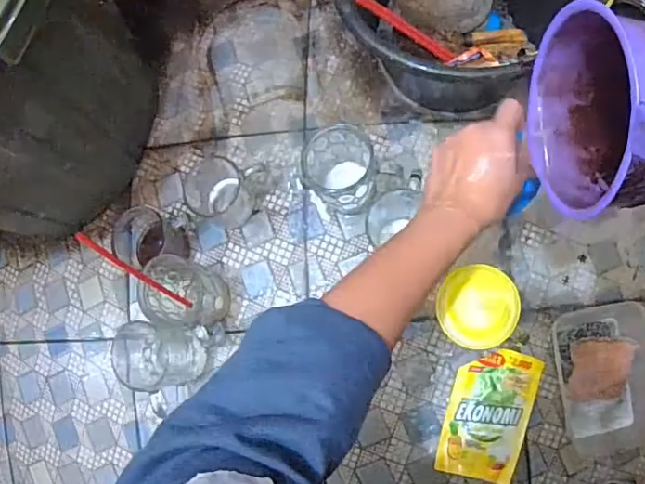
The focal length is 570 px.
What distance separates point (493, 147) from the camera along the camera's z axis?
1.406ft

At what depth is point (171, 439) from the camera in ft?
0.92

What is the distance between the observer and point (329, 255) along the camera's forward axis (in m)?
0.71

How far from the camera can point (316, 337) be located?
12.88 inches

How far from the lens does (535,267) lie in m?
0.67

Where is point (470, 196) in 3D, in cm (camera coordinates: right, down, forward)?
(11.1, -3.5, 42.0)

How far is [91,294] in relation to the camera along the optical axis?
756 millimetres

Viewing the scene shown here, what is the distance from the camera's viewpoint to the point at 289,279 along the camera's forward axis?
713 millimetres

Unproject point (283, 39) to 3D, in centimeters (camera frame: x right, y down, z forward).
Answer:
(-6.8, -27.8, 76.8)

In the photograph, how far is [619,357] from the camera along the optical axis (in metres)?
0.58

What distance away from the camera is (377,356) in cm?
34.2

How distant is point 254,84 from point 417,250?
0.46 m

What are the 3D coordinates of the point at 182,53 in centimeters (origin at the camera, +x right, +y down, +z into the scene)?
(-21.8, -26.9, 79.1)
